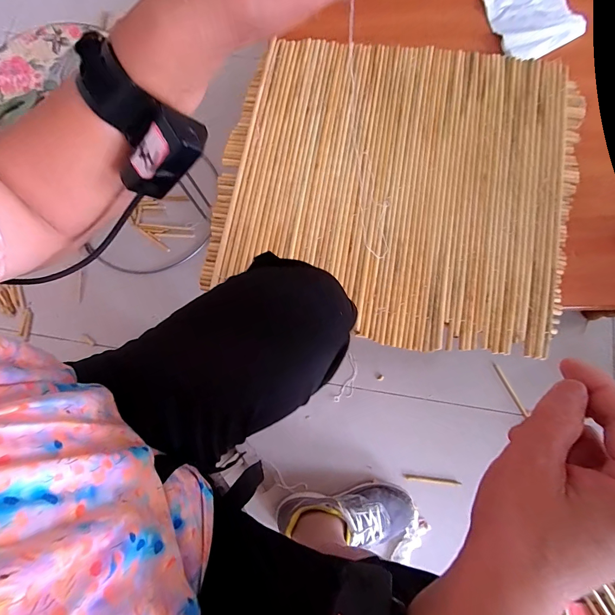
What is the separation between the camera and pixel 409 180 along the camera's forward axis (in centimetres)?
52.3

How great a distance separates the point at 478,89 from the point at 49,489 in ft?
2.385

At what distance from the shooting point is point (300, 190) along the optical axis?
0.530m

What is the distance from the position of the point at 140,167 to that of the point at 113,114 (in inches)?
1.44

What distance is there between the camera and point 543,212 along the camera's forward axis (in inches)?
19.79

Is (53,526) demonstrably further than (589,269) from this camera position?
No

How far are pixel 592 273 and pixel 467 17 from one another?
518 mm

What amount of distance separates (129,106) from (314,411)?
0.605 metres

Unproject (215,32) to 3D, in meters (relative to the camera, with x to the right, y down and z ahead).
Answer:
(-0.055, -0.164, 0.201)

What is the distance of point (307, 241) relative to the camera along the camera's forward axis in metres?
0.514

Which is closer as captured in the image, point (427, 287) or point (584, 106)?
point (427, 287)

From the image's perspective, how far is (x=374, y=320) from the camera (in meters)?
0.483

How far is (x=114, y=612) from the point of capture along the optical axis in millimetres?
204

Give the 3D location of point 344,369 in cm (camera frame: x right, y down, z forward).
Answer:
(7.8, 13.1, 71.0)

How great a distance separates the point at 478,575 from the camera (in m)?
0.169

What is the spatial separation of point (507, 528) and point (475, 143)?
54.6 centimetres

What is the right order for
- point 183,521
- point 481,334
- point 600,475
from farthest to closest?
point 481,334
point 183,521
point 600,475

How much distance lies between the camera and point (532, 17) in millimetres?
593

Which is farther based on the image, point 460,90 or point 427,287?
point 460,90

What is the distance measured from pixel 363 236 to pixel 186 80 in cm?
32.9

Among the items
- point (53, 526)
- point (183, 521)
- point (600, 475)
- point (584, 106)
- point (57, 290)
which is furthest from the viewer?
point (57, 290)

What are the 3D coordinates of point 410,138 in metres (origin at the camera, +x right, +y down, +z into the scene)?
(0.167, -0.273, 0.545)

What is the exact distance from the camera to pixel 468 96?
0.549 metres
